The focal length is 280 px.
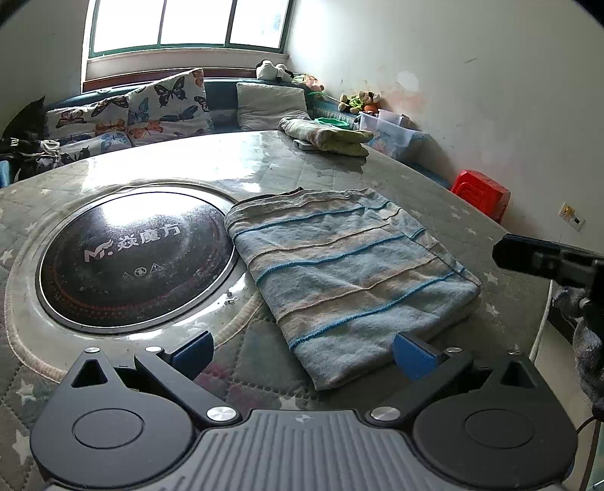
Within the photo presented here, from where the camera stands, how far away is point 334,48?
199.7cm

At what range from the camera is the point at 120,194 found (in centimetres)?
32.2

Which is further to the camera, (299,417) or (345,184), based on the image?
(345,184)

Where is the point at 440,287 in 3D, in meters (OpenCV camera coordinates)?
(0.124, 0.021, 0.236)

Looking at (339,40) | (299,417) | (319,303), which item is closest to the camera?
(299,417)

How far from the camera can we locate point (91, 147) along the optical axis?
1.133m

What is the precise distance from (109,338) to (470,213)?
594 millimetres

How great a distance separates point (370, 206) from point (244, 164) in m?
0.233

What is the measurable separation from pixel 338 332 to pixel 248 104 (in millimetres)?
2103

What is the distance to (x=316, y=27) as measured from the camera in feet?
6.658

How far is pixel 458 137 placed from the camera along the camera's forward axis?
151.6 centimetres

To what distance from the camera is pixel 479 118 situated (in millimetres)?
1345

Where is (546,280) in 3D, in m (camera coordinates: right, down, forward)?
(0.420, 0.028, 0.354)

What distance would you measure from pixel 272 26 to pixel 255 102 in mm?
1437

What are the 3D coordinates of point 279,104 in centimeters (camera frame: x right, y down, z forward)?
(-20.2, -124.2, 191.1)

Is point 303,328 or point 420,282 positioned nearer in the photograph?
point 303,328

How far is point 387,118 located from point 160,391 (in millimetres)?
1988

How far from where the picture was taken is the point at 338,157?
1.860ft

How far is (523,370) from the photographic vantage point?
0.069m

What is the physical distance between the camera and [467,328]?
0.239 m

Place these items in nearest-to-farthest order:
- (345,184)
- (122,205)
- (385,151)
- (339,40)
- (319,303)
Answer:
1. (319,303)
2. (122,205)
3. (345,184)
4. (385,151)
5. (339,40)

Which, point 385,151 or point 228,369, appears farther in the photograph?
point 385,151

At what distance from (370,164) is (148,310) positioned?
524mm
